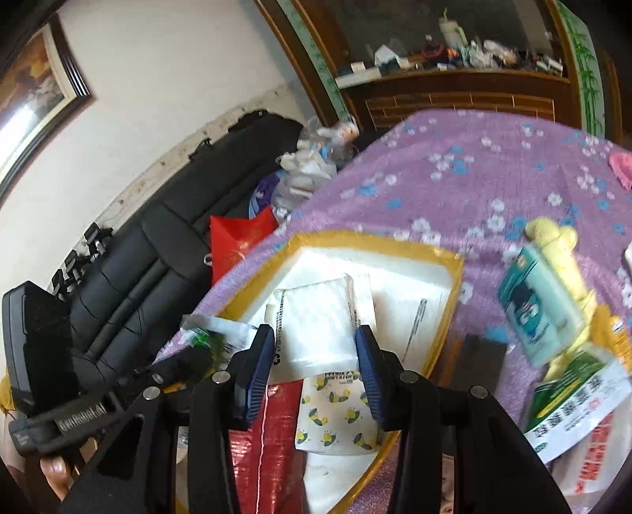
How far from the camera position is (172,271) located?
2.886ft

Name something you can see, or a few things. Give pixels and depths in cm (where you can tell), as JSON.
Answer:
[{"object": "yellow plush", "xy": [561, 253]}, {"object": "teal pack", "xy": [541, 312]}, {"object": "black sofa", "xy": [138, 269], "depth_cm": 81.3}, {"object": "red foil pack", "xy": [269, 447], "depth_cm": 12.9}, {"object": "white flat pouch", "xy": [316, 324], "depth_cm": 13.2}]

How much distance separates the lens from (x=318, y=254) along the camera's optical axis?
0.868 ft

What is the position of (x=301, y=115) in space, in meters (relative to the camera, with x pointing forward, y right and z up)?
(1.443, -0.085, 1.049)

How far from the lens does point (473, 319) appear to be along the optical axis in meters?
0.155

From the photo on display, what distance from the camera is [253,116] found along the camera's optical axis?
3.732 ft

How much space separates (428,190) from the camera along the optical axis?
0.280 metres

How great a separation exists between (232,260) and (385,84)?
1048 mm

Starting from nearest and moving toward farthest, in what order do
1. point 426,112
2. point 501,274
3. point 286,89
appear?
1. point 501,274
2. point 426,112
3. point 286,89

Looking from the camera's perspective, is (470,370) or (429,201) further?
(429,201)

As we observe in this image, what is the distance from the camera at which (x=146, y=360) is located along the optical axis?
0.819m

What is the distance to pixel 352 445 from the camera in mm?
113

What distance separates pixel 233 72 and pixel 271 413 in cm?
161.5

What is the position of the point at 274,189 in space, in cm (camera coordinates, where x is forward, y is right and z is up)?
(94.9, -15.8, 31.7)

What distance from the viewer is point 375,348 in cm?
9.7

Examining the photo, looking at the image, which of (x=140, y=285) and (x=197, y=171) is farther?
(x=197, y=171)

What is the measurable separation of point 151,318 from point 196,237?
1.288 feet

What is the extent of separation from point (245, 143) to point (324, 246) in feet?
3.493
